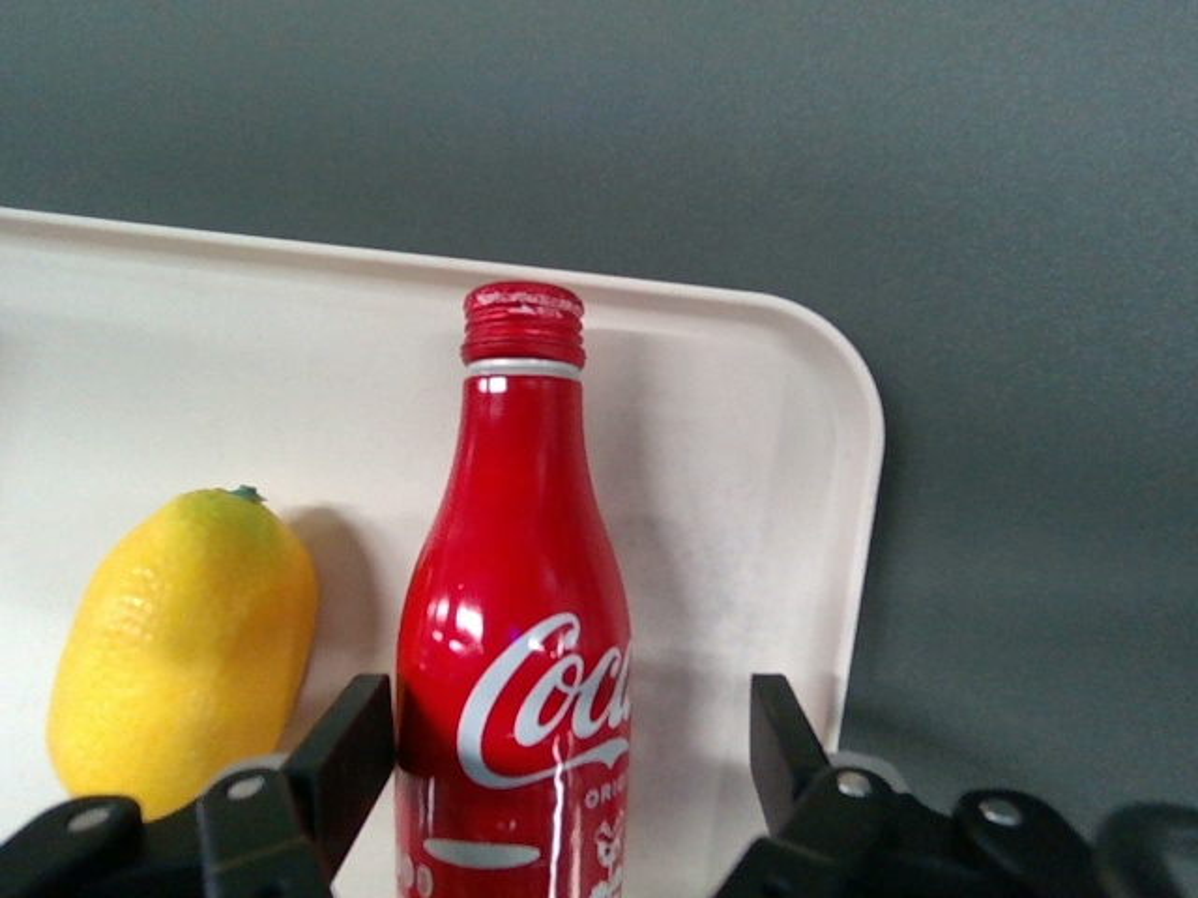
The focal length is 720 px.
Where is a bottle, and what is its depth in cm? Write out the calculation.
Location: (525, 618)
Endpoints: (409, 590), (624, 590)
Apparent size = 624 - 409 = 215 px
True size ≈ 4.4 cm
Distance = focal length * true size / apparent size = 720 * 4.4 / 215 = 14.7 cm
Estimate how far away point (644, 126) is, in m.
0.204
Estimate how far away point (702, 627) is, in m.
0.189
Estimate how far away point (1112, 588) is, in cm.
17.5
